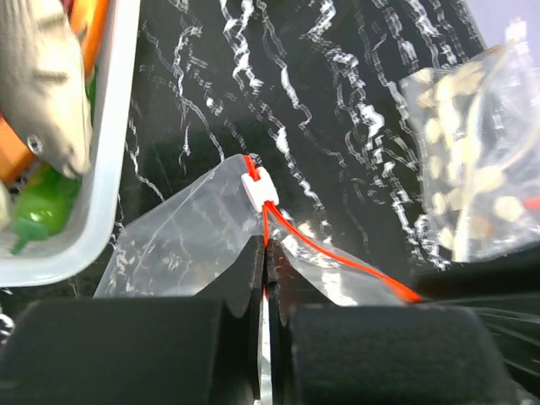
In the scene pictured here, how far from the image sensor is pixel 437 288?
19.4 centimetres

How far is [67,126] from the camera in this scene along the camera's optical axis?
0.641 ft

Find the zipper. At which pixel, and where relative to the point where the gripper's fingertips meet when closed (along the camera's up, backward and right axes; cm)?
[337, 257], offset (-3.6, -19.9, 7.2)

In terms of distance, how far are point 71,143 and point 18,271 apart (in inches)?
3.02

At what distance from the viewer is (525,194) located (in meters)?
0.325

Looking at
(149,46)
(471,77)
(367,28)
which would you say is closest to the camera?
(149,46)

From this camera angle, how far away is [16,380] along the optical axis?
0.030m

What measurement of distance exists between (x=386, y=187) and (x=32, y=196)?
0.339 m

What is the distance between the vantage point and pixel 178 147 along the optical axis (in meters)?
0.315

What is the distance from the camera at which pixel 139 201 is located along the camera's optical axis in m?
0.295

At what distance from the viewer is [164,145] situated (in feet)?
1.022

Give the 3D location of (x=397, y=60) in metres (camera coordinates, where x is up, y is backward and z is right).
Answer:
(0.191, -0.430, 0.167)

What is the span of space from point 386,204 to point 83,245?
12.24 inches

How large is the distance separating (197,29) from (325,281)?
0.296 metres

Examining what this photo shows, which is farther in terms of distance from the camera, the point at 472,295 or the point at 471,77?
the point at 471,77

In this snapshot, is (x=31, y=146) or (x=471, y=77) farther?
(x=471, y=77)

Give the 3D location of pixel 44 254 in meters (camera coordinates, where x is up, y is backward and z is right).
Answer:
(-0.027, -0.181, -0.126)

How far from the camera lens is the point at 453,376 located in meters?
0.030

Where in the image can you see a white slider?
[257, 187]
